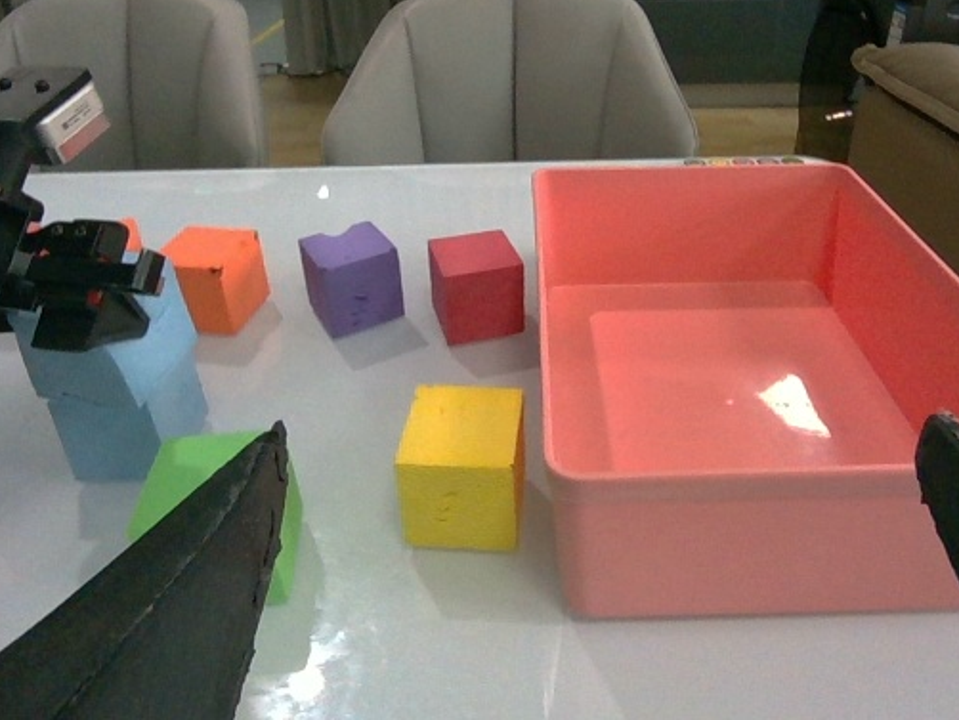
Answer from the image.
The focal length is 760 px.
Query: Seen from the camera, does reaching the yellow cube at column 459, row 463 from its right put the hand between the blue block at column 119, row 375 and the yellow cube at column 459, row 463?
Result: No
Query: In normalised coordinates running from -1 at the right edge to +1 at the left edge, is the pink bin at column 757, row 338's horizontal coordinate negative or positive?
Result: Negative
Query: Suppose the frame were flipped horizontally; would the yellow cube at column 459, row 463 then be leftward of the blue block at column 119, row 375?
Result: Yes
